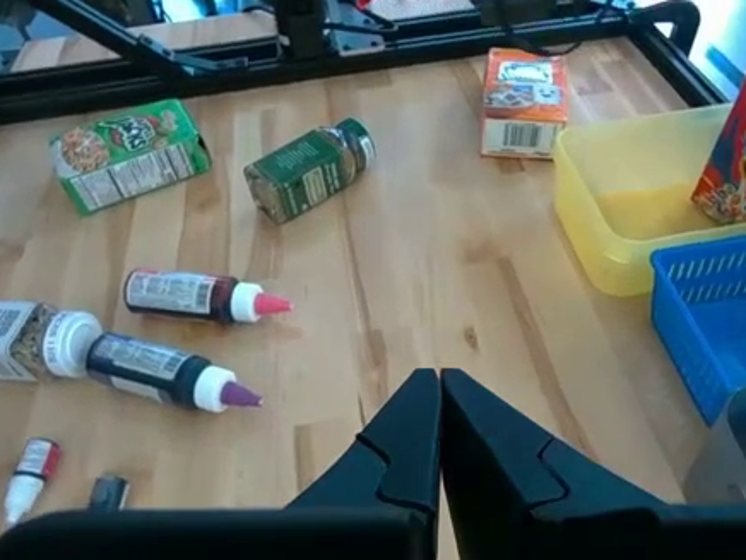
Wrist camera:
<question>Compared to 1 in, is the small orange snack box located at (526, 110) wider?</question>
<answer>yes</answer>
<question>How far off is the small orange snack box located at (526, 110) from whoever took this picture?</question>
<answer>about 48.2 cm</answer>
